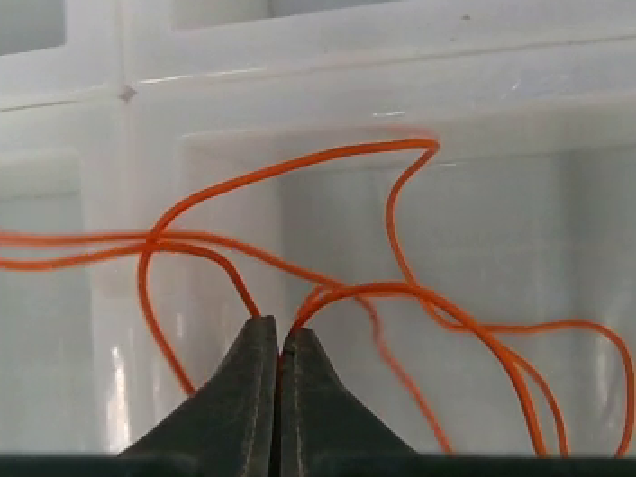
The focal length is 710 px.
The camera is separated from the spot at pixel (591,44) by 4.6 inches.
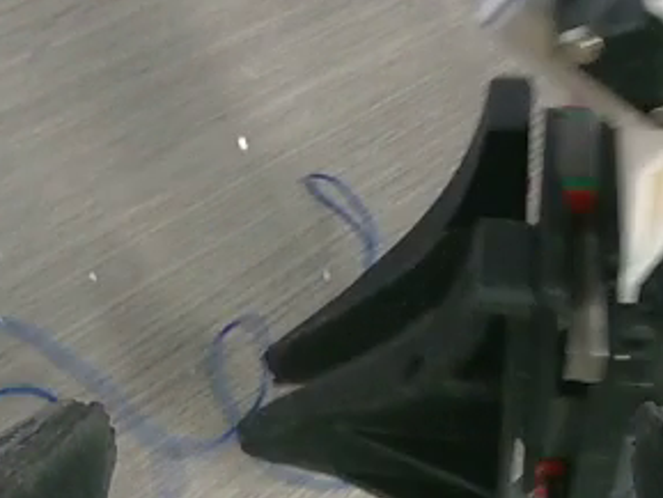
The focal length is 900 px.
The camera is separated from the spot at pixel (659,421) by 5.2 inches.
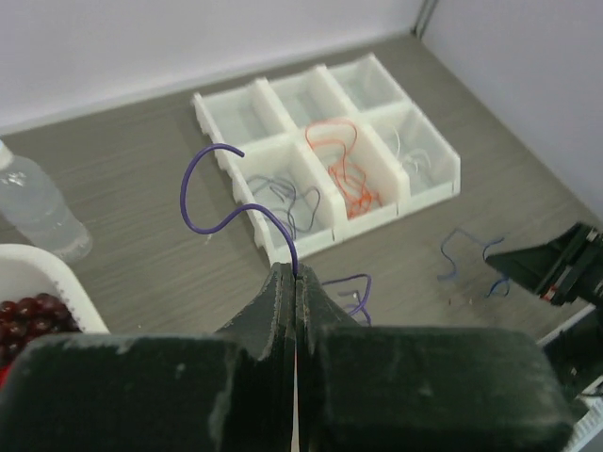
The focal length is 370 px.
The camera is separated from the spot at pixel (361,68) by 29.7 inches.
